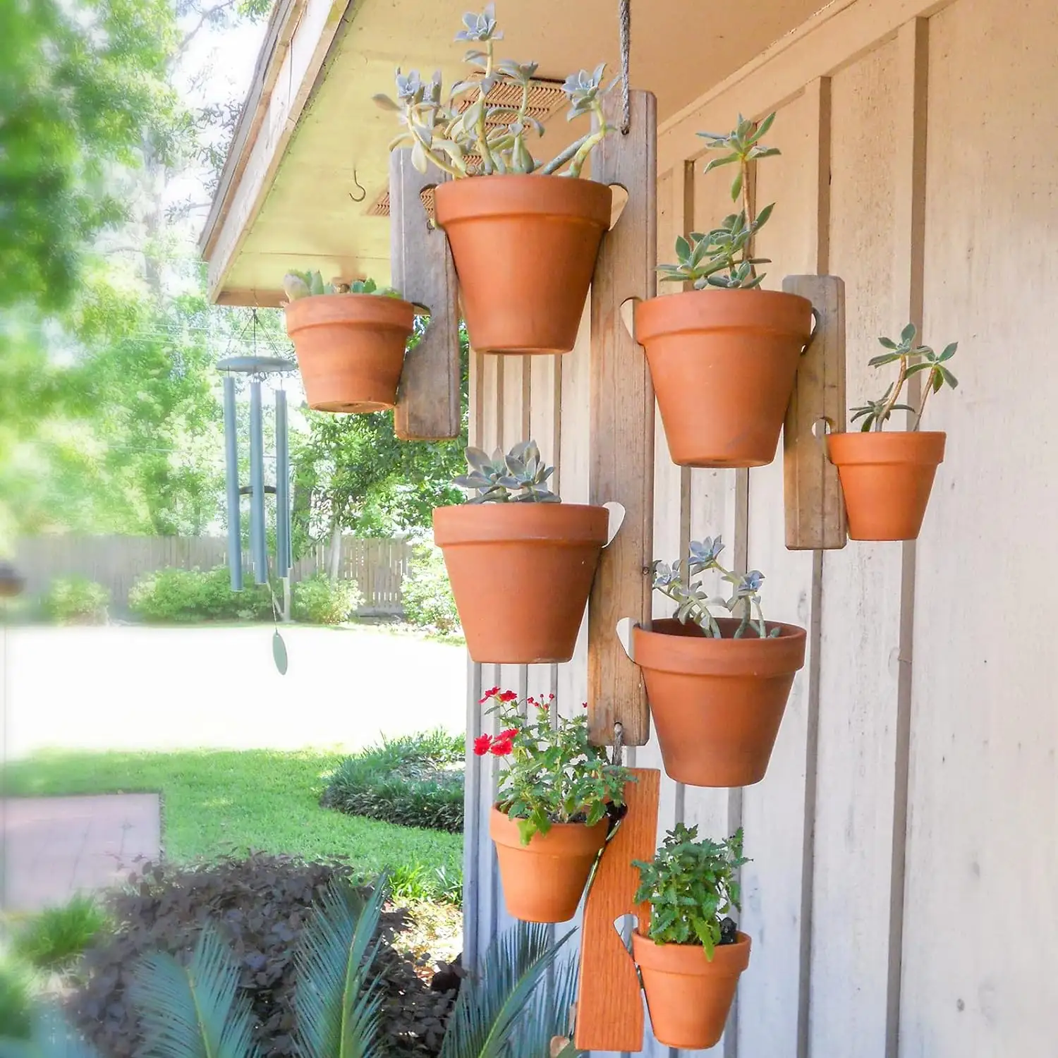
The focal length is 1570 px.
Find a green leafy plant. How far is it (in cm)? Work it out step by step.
Position in the image: (736, 228)
Edge pixels: (710, 285), (752, 122)
Span in pixels = sqrt((752 - 710)^2 + (285 - 122)^2) = 168 px
True span ≈ 13.5 cm
Depth = focal length * true span / span in pixels = 1570 * 13.5 / 168 = 126.2 cm
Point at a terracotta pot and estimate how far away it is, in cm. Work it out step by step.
Position in the image: (523, 256)
Edge pixels: (523, 175), (525, 351)
Span in pixels = sqrt((525 - 523)^2 + (351 - 175)^2) = 176 px
True span ≈ 13.7 cm
Depth = focal length * true span / span in pixels = 1570 * 13.7 / 176 = 122.2 cm
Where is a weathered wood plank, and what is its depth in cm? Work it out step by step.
Position in the image: (620, 429)
Edge pixels: (625, 742), (636, 91)
Span in pixels = sqrt((636 - 625)^2 + (742 - 91)^2) = 651 px
True span ≈ 52.7 cm
Depth = focal length * true span / span in pixels = 1570 * 52.7 / 651 = 127.1 cm
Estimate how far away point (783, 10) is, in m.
1.812
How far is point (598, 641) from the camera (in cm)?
127.5
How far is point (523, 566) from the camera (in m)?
1.212
